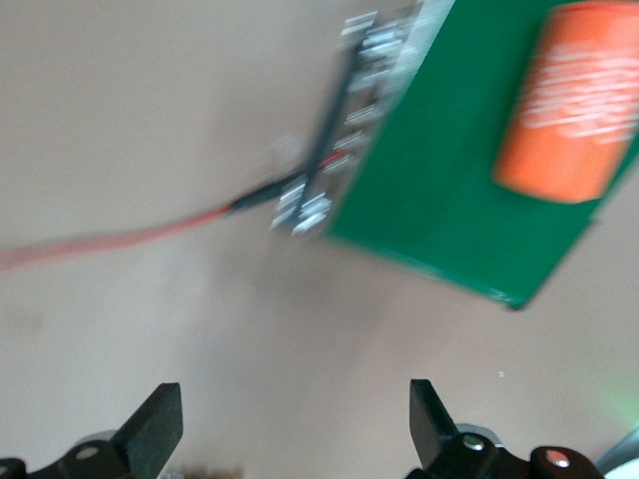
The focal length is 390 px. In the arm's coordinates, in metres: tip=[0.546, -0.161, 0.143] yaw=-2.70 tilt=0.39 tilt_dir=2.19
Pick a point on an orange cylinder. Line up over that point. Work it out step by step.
Orange cylinder: pixel (573, 124)
Going straight down, the gripper lands at: (293, 235)
Offset right in the picture ~ 0.139 m
Offset up in the picture ~ 0.095 m
Picture right, in the arm's axes = (cos(yaw), sin(yaw)) = (cos(-2.70), sin(-2.70)) = (-0.904, -0.427)
Picture up, in the arm's axes = (-sin(yaw), cos(yaw)) = (0.427, -0.904)
Move = offset right * picture right + offset up * picture up = 0.139 * (-0.904, -0.427) + 0.095 * (0.427, -0.904) = (-0.085, -0.145) m
Goal = tip + move = (0.546, -0.161) + (-0.085, -0.145) = (0.461, -0.306) m
Length of the move = sqrt((-0.085)**2 + (-0.145)**2) = 0.168 m
Lined up already (within 0.02 m)? 0.168 >= 0.02, so no
